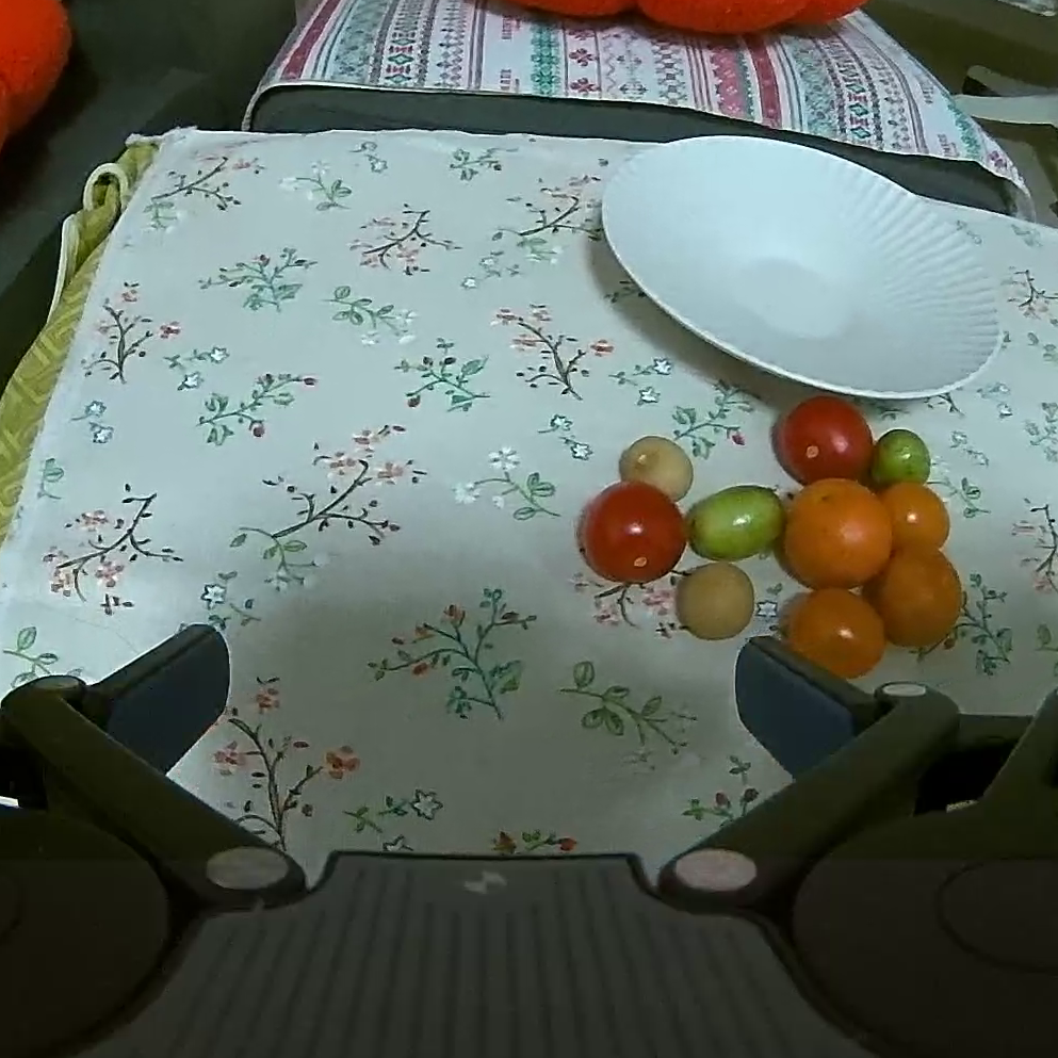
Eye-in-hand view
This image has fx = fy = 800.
If this photo were flipped top to bottom, which half would the white plate at (793, 257) appear in, right or left? Right.
Would the centre of the photo get closer to the white plate at (793, 257) if the white plate at (793, 257) were nudged slightly leftward? Yes.
